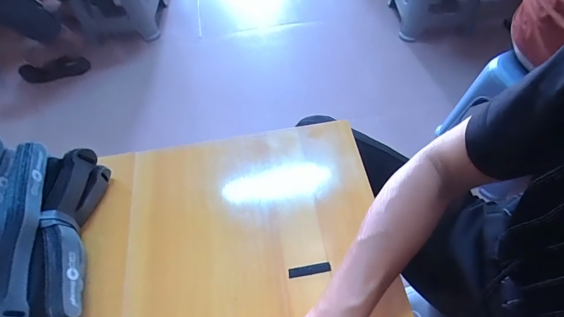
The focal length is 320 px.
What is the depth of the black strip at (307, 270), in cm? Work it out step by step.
Edge pixels: (288, 274), (330, 266)
Actual size ≈ 4.8 cm
Size in pixels = √((330 - 288)² + (274 - 266)²) = 43 px
Depth = focal length · actual size / size in pixels = 320 · 4.8 / 43 = 35.7 cm
